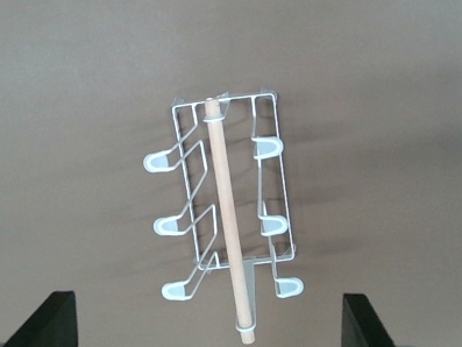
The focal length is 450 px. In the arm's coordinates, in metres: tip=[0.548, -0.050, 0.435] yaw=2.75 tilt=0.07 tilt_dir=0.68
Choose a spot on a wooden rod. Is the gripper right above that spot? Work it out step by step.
Wooden rod: at (214, 121)
Going straight down, the gripper lands at: (241, 145)
Gap right in the picture ≈ -0.018 m
Gap up in the picture ≈ 0.050 m
Picture right, in the arm's axes = (cos(yaw), sin(yaw)) = (cos(2.75), sin(2.75)) = (-0.924, 0.382)
Picture up, in the arm's axes = (-sin(yaw), cos(yaw)) = (-0.382, -0.924)
Move = gap right × picture right + gap up × picture up = -0.018 × (-0.924, 0.382) + 0.050 × (-0.382, -0.924) = (-0.002, -0.053) m
Target = tip + move = (0.548, -0.050) + (-0.002, -0.053) = (0.546, -0.103) m
Distance to move = √((-0.002)² + (-0.053)²) = 0.053 m
Lined up (within 0.02 m)? 0.053 ≥ 0.02, so no
